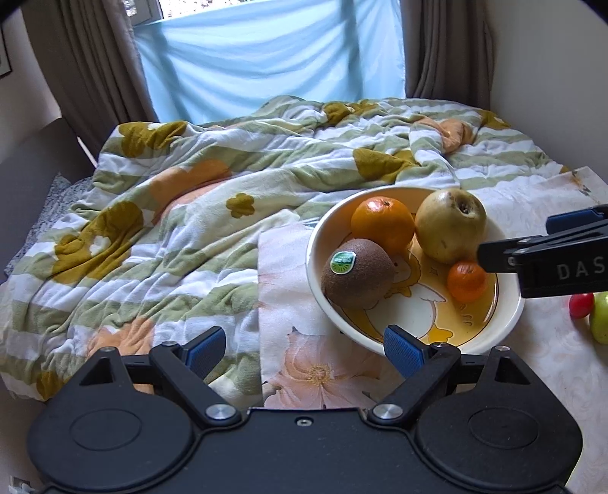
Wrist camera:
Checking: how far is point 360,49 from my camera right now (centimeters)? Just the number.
108.1
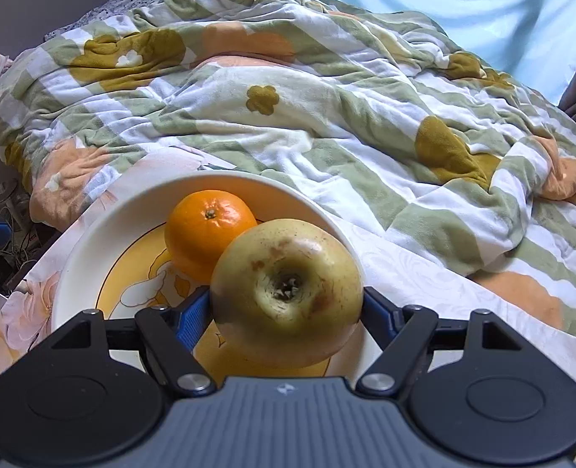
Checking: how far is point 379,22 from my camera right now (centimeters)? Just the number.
77.4
